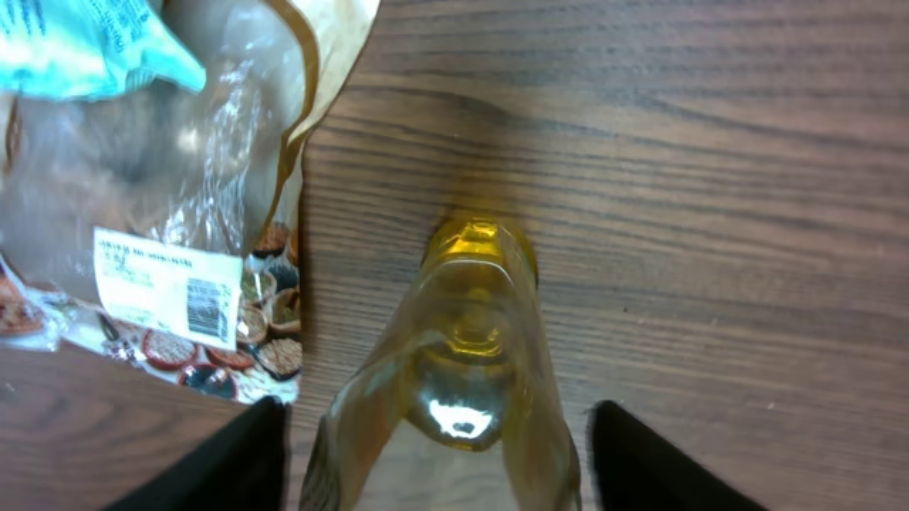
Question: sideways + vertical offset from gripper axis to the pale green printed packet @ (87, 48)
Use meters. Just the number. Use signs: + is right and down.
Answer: (-0.107, -0.070)

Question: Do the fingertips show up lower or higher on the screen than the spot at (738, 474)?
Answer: higher

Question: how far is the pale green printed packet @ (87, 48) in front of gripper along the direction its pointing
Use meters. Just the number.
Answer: 0.075

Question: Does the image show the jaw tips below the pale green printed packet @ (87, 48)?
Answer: yes

